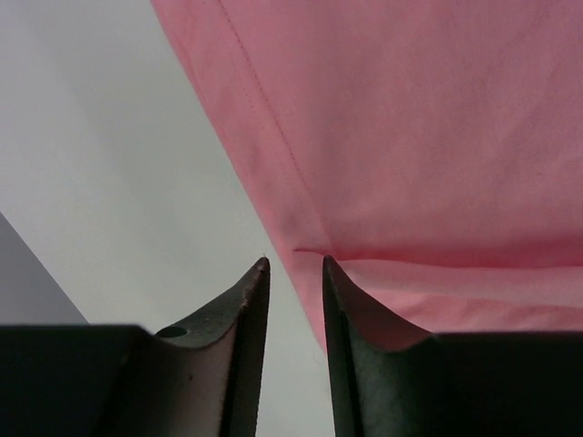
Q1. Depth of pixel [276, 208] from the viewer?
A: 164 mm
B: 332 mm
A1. A

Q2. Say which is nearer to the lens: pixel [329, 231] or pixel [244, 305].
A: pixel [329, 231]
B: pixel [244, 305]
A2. B

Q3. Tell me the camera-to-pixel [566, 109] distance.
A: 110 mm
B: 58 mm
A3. A

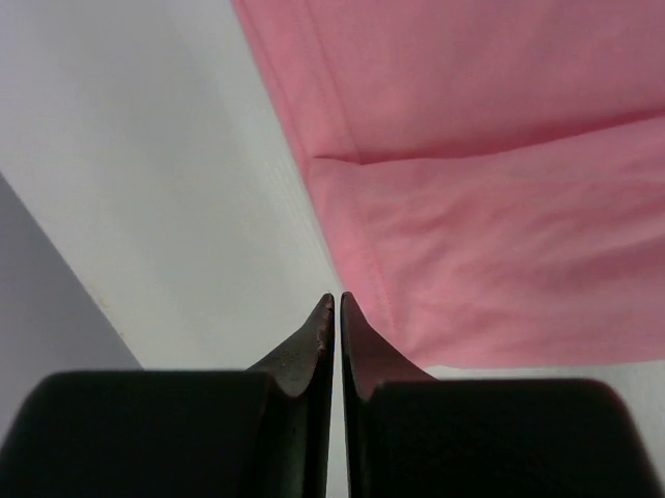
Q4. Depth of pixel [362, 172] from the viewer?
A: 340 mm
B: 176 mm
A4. B

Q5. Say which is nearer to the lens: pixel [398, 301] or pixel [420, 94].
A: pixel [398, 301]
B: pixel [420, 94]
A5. B

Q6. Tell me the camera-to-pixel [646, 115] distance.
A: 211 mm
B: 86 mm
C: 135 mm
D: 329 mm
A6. C

